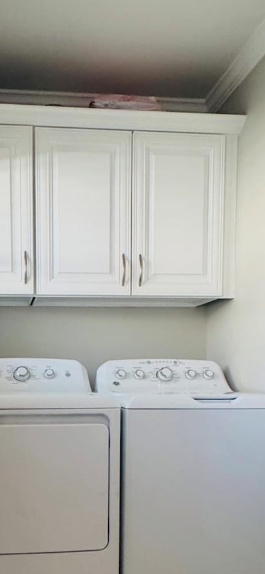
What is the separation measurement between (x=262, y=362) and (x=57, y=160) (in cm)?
119

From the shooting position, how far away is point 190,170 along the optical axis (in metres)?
2.73

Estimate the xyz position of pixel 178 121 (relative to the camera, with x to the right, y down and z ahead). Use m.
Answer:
(0.20, -0.70, 2.72)

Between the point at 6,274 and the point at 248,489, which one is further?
the point at 6,274

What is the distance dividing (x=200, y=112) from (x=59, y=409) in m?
1.77

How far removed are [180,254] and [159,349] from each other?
569 millimetres

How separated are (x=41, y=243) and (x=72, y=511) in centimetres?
114

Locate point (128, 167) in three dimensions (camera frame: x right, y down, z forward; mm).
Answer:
(-15, -508, 2690)

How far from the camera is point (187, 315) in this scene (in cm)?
310

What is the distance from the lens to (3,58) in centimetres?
266

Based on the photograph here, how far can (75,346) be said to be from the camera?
9.70ft

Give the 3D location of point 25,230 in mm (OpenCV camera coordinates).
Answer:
(-445, -234, 2609)

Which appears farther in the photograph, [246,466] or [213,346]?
[213,346]

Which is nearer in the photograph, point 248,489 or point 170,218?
point 248,489

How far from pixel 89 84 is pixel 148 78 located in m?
0.27

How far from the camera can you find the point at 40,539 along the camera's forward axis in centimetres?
193

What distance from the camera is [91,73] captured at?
9.22 ft

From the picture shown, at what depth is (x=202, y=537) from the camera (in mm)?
1985

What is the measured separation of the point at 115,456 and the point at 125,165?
1272mm

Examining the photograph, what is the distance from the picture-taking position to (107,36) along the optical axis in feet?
8.17

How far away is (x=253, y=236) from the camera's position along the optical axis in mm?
2563
